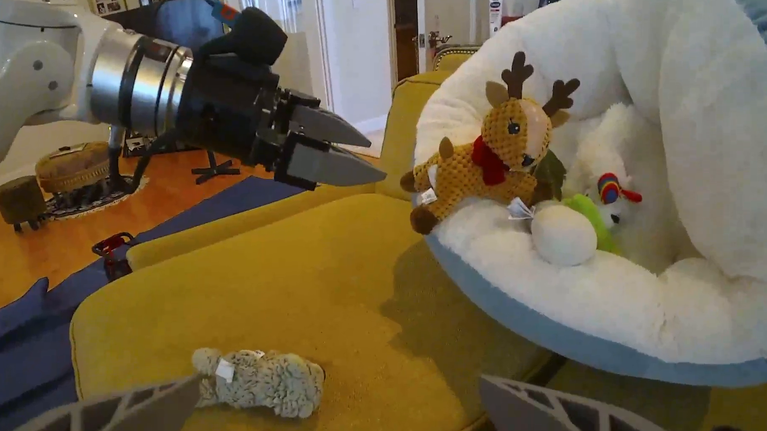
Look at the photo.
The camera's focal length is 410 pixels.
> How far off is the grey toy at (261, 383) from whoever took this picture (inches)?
14.7 in
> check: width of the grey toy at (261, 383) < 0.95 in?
no
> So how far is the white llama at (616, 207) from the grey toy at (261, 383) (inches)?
16.6 in
